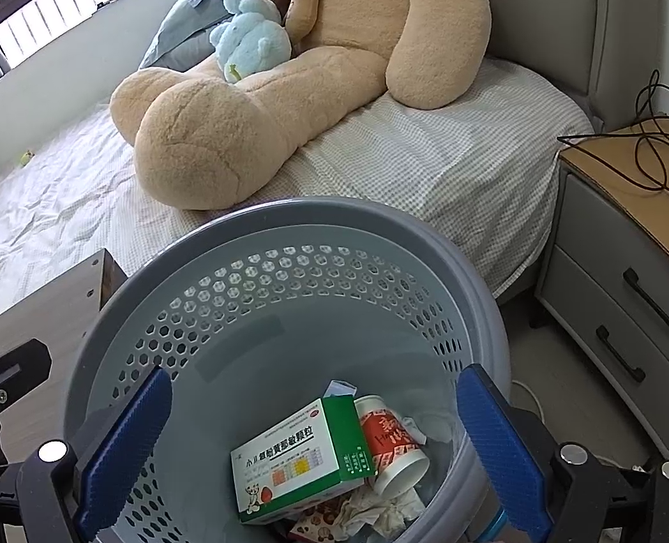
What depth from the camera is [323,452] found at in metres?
0.29

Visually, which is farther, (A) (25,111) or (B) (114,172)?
(A) (25,111)

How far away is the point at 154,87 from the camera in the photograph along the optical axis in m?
0.61

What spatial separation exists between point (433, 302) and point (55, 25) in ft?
7.33

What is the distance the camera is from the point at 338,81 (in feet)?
1.97

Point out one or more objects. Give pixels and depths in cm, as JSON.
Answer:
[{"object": "green-and-white medicine box", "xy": [303, 461], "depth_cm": 29.4}, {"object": "printed wrapper", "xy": [316, 531], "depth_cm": 31.5}, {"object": "paper cup", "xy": [392, 445], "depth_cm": 29.6}]

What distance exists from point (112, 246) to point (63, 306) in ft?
0.86

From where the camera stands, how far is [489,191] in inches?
19.92

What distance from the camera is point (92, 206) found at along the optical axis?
2.195ft

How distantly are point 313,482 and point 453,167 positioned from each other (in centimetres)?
41.4

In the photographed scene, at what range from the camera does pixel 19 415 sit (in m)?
0.23

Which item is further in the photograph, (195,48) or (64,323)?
(195,48)

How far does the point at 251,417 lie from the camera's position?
1.251 feet

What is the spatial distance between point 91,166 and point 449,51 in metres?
0.86

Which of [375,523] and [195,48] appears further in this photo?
[195,48]

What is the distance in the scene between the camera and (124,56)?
1352 mm

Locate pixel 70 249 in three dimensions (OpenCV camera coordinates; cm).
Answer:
(-46.5, -4.1, 58.0)

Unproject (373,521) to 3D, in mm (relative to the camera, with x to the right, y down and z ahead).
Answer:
(37, 220, 294)
